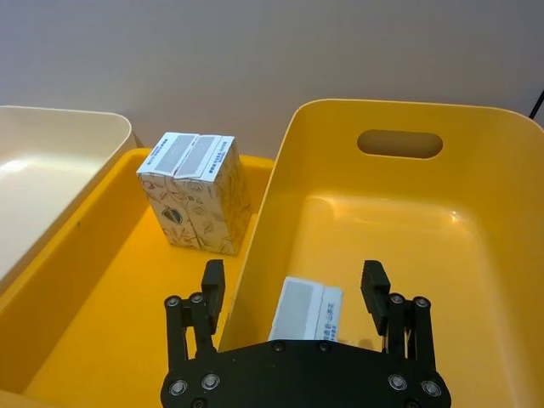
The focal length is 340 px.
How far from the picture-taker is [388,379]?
0.111m

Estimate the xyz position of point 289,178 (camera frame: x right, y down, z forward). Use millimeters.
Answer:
(14, -22, 295)

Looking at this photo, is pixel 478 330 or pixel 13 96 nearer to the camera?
pixel 478 330

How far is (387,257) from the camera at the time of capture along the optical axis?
328 millimetres

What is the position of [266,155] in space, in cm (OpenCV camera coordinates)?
(-0.8, -5.6, 39.2)

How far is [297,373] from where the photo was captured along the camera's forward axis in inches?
4.44

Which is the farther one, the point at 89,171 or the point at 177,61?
the point at 89,171

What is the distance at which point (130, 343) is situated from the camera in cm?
27.9

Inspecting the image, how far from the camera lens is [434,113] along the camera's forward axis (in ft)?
0.996

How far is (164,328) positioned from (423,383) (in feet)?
0.765

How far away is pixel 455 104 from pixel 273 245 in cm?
20.7

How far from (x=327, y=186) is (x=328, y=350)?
27.2 cm

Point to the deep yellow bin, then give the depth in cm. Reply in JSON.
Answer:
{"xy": [476, 281], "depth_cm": 30.3}

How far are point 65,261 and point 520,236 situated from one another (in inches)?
14.81

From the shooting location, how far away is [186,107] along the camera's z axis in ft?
1.210

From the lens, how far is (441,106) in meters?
0.299

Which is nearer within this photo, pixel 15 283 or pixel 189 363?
pixel 189 363

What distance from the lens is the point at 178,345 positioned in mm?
129
